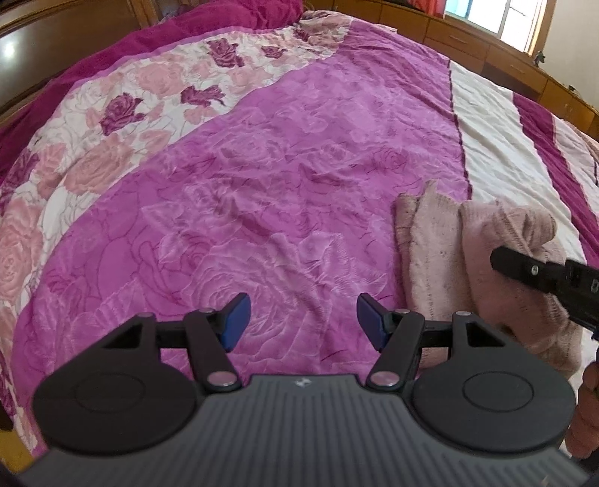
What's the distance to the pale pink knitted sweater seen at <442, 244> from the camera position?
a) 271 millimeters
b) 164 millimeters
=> a
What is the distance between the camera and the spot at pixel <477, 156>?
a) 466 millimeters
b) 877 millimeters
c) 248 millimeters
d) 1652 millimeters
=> a
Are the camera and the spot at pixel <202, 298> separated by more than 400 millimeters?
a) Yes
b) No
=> b
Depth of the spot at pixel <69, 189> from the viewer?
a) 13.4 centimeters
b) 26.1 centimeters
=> b
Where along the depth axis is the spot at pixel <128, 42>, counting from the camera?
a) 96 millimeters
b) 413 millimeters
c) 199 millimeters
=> b
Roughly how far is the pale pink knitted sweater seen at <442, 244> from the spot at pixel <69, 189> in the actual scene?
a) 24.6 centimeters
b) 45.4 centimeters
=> b
